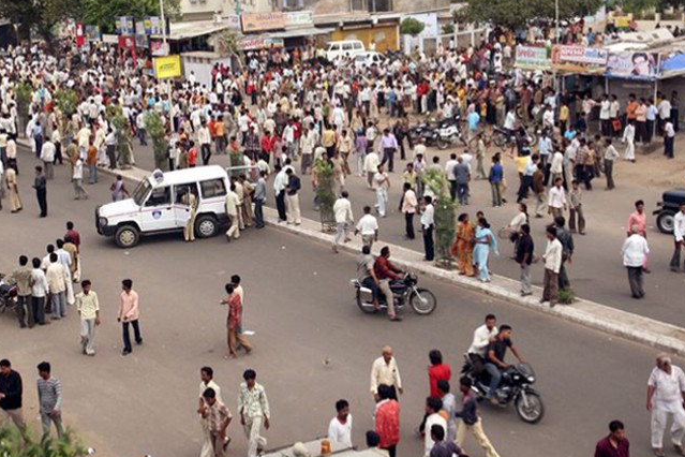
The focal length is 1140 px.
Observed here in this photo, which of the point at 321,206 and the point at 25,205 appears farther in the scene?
the point at 25,205

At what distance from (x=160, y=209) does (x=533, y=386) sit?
38.2 ft

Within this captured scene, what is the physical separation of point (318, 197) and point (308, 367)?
8330mm

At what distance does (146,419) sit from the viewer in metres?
15.2

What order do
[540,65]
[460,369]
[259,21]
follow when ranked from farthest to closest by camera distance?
[259,21], [540,65], [460,369]

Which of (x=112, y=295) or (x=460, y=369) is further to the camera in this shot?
(x=112, y=295)

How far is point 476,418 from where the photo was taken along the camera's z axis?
13.0 metres

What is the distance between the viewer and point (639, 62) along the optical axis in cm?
3245

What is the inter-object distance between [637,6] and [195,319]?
6481 centimetres

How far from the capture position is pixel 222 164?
33.7 m

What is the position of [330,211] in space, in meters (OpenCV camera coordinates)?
(-0.26, -0.36, 24.55)

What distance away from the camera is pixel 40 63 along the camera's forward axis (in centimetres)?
5850

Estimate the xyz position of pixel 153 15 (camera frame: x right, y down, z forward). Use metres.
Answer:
(-12.81, -14.44, 77.06)

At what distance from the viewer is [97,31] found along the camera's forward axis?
69.6 meters

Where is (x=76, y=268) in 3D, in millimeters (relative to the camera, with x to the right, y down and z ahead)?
(-4992, 754, 21165)

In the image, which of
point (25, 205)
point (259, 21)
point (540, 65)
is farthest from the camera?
point (259, 21)

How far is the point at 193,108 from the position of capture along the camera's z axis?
1460 inches

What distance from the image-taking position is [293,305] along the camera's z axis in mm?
20002

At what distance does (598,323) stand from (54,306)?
9304mm

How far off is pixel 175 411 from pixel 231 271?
7037 millimetres

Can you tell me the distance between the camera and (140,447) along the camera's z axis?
14.3m

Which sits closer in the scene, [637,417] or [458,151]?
[637,417]

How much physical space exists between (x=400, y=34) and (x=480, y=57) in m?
17.2
